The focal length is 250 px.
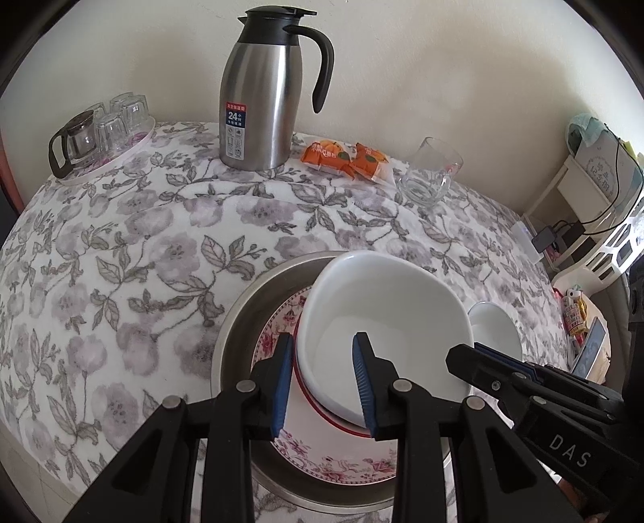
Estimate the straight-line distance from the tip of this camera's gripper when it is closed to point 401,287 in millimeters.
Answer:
76

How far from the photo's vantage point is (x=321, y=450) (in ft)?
0.532

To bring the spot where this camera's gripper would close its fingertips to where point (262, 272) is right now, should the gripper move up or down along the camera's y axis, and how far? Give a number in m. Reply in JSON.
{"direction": "up", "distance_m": 0.040}

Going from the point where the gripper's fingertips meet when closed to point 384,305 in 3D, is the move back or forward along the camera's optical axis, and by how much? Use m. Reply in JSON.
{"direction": "forward", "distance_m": 0.051}

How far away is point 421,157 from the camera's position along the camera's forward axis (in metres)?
0.360

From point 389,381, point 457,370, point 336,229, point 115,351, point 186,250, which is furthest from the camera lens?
point 336,229

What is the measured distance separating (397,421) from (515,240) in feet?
2.067

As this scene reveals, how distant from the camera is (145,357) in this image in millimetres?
195

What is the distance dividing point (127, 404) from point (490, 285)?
21.18 inches

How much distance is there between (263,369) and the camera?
92 millimetres

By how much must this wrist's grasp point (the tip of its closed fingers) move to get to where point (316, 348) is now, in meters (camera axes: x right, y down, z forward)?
(-0.003, 0.015, 0.035)

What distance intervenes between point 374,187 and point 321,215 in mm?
135

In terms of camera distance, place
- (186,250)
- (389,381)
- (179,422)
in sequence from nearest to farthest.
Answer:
(179,422) < (389,381) < (186,250)

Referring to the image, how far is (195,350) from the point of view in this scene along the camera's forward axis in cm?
21.5

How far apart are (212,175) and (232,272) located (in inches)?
7.53

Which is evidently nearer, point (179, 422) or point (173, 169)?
point (179, 422)

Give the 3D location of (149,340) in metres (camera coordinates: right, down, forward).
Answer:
(-0.178, 0.066, 0.204)

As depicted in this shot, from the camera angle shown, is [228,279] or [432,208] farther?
[432,208]

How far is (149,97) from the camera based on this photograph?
1.212 feet

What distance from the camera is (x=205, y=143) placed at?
39.4 cm

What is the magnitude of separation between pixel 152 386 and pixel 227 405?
19.0 cm

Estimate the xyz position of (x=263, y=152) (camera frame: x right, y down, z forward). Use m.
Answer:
(-0.093, -0.198, 0.351)

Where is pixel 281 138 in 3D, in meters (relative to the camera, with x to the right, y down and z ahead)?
(-0.064, -0.224, 0.353)

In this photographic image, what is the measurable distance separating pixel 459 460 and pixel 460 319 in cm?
11.5

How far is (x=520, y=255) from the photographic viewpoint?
0.449 metres

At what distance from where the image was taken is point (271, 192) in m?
0.340

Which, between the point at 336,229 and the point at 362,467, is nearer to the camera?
the point at 362,467
